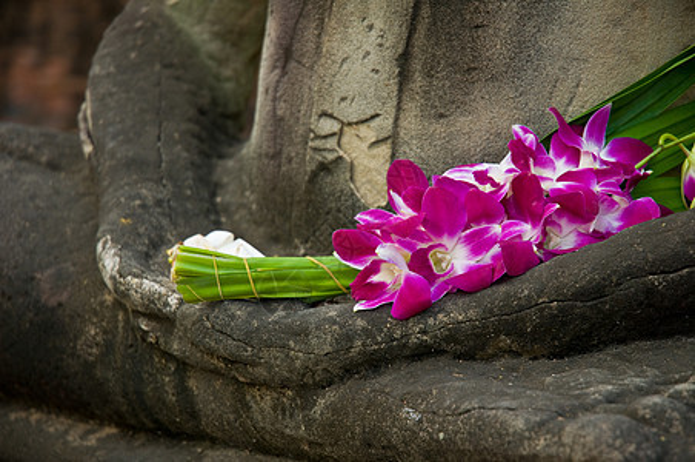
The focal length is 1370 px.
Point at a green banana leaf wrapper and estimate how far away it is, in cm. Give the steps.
Position in the image: (256, 276)
Edges: (171, 273), (352, 279)
Size in pixels = sqrt((352 - 171)**2 + (279 - 273)**2) = 181 px
Physical size ~ 13.1 cm
Depth = focal length * physical size / size in pixels = 1370 * 13.1 / 181 = 99.2 cm
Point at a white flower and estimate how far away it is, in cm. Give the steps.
Position in the image: (223, 244)
Edges: (186, 239), (263, 256)
Size in pixels = sqrt((263 - 186)**2 + (256 - 239)**2) = 79 px
Physical size ~ 6.0 cm
Depth = focal length * physical size / size in pixels = 1370 * 6.0 / 79 = 104.1 cm
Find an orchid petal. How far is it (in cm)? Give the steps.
Position in the image: (443, 213)
Edges: (434, 187), (451, 239)
Size in pixels = sqrt((451 - 434)**2 + (239 - 187)**2) = 55 px
Physical size ~ 3.6 cm
Depth = focal length * physical size / size in pixels = 1370 * 3.6 / 55 = 89.7 cm
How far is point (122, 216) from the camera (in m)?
1.142
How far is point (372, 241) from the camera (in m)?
0.932
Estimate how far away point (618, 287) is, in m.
0.852
